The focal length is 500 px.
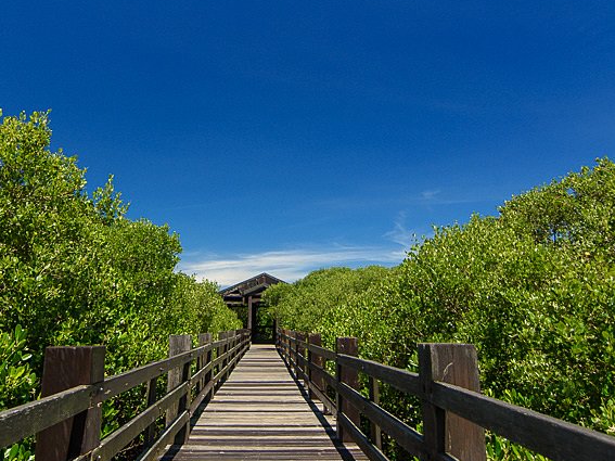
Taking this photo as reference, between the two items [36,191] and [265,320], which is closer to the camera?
[36,191]

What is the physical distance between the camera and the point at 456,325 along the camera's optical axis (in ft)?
28.4

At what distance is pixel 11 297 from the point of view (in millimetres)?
6731

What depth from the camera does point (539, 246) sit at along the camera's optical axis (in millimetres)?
9572

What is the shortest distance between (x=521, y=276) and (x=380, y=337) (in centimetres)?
272

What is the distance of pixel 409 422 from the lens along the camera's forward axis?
7.88 m

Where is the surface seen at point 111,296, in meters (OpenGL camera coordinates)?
(-3.31, -1.10, -8.24)

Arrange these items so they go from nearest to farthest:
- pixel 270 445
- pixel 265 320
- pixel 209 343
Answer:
pixel 270 445, pixel 209 343, pixel 265 320

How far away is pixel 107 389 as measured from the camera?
3.45m

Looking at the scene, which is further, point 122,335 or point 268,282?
point 268,282

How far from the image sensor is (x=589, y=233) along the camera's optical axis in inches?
723

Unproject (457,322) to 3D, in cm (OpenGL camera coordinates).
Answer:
(248, -152, -886)

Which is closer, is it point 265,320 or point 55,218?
point 55,218

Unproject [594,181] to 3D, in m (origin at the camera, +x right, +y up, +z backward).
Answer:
(17.40, 3.10, -32.12)

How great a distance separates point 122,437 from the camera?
3835 mm

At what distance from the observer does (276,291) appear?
45.4 metres

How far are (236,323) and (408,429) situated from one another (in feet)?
98.8

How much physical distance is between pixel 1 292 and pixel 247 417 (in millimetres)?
4642

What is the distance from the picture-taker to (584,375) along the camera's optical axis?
5.50 meters

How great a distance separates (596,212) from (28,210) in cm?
1801

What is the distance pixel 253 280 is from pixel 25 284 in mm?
41364

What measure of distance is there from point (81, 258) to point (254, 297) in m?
40.4

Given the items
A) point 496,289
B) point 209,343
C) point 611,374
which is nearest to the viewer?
point 611,374
